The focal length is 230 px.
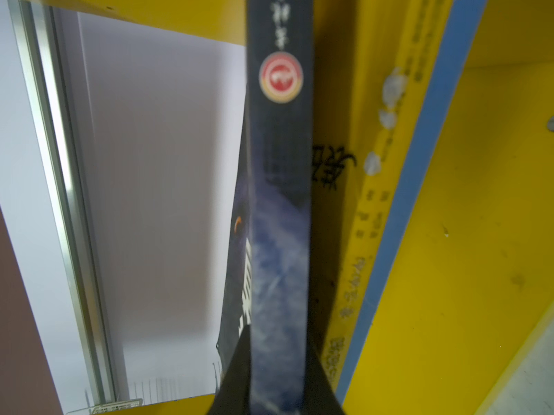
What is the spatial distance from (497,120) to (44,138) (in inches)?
17.20

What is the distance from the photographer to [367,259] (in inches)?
2.96

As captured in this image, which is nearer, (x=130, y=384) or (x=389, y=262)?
(x=389, y=262)

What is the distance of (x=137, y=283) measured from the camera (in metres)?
0.396

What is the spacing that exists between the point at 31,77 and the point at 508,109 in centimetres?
43.3

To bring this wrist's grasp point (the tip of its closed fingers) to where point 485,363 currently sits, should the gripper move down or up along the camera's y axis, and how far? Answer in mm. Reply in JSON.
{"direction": "down", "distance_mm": 54}

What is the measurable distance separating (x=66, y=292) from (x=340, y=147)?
48.6 centimetres

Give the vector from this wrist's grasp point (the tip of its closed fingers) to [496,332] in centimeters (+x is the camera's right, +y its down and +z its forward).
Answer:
(15.0, 3.0, 6.5)

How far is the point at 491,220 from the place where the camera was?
0.163m

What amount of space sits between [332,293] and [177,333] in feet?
1.580

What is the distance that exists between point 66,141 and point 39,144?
26 millimetres

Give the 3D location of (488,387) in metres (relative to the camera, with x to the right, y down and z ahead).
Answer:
(0.145, 0.116, 0.166)

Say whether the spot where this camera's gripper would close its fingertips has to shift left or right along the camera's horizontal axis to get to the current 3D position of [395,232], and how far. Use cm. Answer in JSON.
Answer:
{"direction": "right", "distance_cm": 4.2}

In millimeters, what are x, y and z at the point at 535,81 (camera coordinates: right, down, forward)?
(155, -71, 140)

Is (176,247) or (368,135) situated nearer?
(368,135)

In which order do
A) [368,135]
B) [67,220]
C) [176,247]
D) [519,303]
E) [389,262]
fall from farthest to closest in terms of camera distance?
[176,247] > [67,220] > [519,303] > [389,262] > [368,135]

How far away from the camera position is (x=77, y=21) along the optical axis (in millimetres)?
256

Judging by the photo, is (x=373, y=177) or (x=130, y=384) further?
(x=130, y=384)

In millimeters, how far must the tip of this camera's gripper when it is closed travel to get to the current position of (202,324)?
436

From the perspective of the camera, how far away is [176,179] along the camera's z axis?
0.350 metres

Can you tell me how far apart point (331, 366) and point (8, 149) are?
1.352 feet

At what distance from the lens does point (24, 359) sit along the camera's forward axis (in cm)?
26.3

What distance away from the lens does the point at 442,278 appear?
0.196 meters

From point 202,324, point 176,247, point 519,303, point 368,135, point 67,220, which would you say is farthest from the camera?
point 202,324

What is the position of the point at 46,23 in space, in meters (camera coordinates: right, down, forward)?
(-0.242, -0.181, 0.235)

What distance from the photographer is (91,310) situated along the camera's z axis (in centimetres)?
36.8

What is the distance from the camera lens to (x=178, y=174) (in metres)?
0.348
